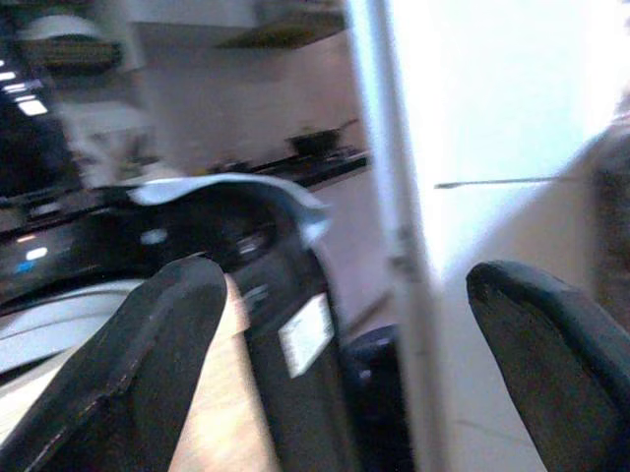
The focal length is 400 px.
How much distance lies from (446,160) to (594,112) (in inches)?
5.00

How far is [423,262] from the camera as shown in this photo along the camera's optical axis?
449mm

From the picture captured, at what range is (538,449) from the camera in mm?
76

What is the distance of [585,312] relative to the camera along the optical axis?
0.224 ft

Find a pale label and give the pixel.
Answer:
[305, 333]

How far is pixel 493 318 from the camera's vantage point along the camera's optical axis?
0.092 m

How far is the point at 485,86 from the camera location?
0.361 meters

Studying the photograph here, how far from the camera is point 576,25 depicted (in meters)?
0.309

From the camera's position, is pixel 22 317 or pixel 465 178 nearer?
pixel 465 178

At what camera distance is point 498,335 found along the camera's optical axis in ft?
0.297

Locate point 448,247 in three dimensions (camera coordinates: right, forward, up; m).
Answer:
(0.140, 0.432, -0.011)

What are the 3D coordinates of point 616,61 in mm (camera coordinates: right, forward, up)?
(231, 309, 136)

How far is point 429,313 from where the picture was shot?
465 millimetres

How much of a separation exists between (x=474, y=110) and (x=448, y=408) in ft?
1.160

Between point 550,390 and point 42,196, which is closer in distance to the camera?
point 550,390

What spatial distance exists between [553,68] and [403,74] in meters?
0.130

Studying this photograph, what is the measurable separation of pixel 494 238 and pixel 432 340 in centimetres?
14.6

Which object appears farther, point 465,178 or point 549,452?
point 465,178
